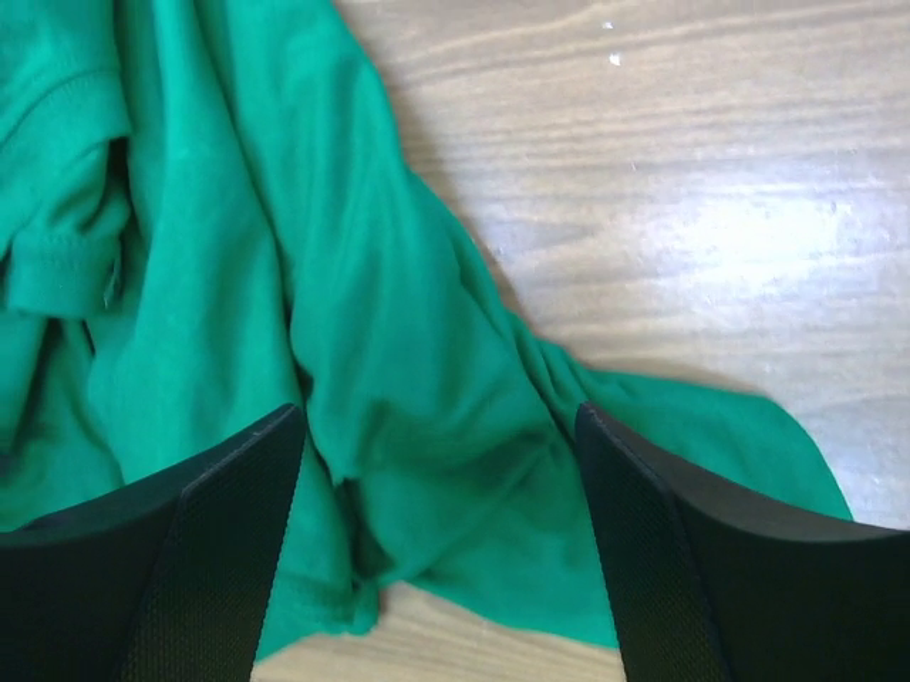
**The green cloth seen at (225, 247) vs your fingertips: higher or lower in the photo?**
Higher.

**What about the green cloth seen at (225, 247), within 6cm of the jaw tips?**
Nope.

